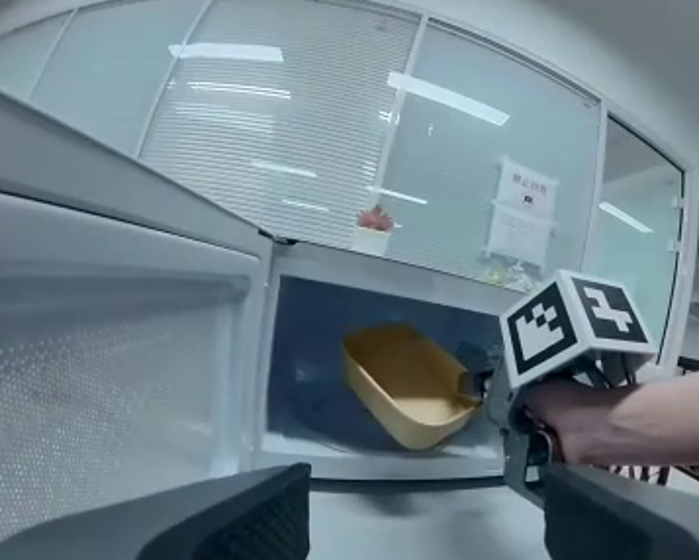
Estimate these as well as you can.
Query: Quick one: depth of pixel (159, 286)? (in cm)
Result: 13.7cm
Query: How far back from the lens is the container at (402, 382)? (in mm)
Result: 336mm
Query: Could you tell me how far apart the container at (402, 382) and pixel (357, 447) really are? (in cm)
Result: 9.3cm
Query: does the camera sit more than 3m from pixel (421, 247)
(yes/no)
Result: no
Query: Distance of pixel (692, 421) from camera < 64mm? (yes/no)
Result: no
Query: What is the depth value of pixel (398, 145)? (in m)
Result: 1.229m
